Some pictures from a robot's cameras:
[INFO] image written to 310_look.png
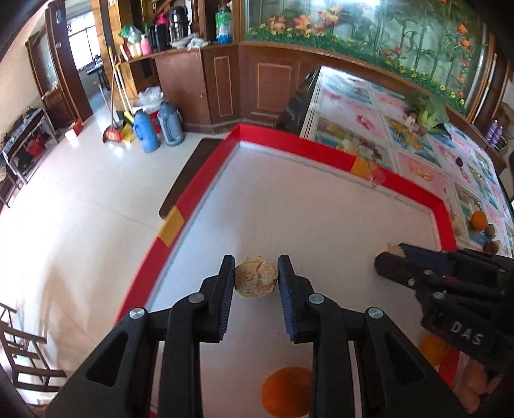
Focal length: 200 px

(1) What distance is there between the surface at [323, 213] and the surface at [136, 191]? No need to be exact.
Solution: 127 cm
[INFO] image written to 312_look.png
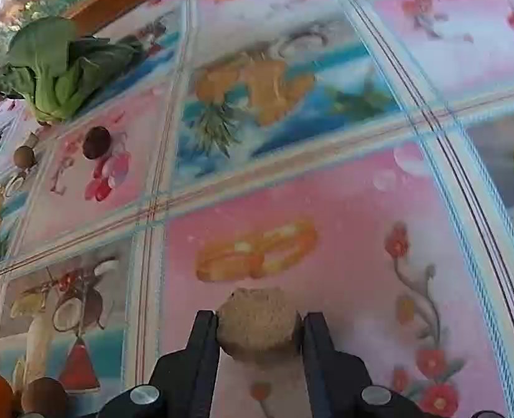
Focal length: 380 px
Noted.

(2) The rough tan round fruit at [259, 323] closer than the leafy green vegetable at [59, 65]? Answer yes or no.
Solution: yes
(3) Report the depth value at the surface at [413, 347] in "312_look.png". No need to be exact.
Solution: 11 cm
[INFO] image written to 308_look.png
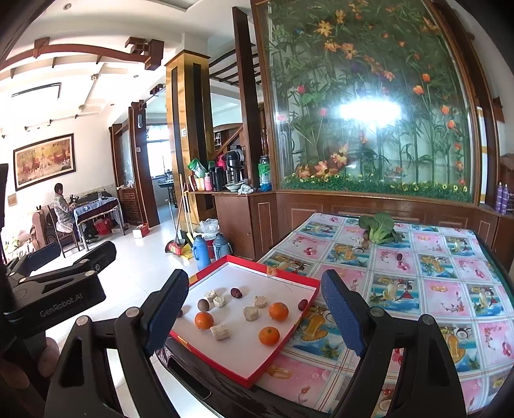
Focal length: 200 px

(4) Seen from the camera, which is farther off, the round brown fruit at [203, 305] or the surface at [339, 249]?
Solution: the surface at [339, 249]
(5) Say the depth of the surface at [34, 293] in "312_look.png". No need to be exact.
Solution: 20 cm
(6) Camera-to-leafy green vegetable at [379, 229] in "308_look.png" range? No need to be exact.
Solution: 53 cm
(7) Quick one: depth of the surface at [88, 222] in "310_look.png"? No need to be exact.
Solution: 97 cm
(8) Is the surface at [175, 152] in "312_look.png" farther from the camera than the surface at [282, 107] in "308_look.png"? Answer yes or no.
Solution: no
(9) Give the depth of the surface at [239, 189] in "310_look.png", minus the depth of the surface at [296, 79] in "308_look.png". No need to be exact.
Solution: -113 cm
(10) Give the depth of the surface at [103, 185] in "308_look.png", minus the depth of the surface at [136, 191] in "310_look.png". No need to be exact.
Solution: 249 cm
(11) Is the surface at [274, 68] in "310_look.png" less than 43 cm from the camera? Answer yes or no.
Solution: no
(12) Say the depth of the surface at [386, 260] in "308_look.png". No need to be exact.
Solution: 44 cm
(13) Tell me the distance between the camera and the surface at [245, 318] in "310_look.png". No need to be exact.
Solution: 11 cm
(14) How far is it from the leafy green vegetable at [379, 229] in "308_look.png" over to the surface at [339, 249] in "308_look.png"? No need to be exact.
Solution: 15 cm
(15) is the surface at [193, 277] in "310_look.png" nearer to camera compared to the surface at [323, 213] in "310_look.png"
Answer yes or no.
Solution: yes
